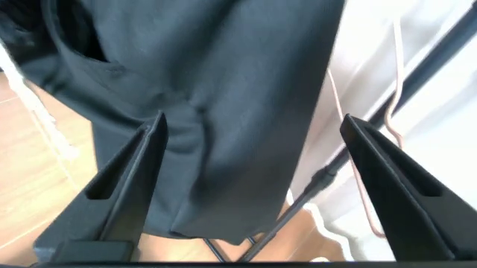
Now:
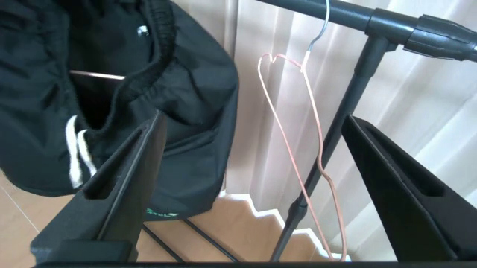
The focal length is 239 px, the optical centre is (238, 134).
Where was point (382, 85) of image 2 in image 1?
[450, 63]
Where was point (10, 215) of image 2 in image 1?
[30, 130]
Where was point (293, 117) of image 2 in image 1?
[329, 87]
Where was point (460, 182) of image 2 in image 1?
out of view
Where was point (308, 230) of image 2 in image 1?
[313, 207]
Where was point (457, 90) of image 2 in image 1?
out of view
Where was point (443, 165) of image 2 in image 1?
out of view
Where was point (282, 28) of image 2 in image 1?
out of view
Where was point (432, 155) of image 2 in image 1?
out of view
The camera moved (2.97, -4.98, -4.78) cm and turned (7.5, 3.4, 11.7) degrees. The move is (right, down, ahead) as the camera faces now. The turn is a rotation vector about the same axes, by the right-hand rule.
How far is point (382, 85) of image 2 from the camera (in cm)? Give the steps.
In image 1: (450, 63)
Lens distortion: small
Without the rotation = (450, 63) rotated by (-7.5, -3.4, -11.7) degrees = (405, 62)
Disparity in x = 405 − 382 = 23 px
Pixels from centre = 405 − 238 = 167 px
Depth = (focal length × move right − pixels from centre × move ahead) ÷ disparity = (239 × 2.97 − 167 × (-4.78)) ÷ 23 = (709.83 − (-798.26)) ÷ 23 = 1508.09 ÷ 23 = 65.6 cm
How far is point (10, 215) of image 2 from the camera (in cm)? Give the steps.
In image 1: (30, 130)
Lens distortion: too large to triangulate
Estimated depth ≈ 123.4 cm
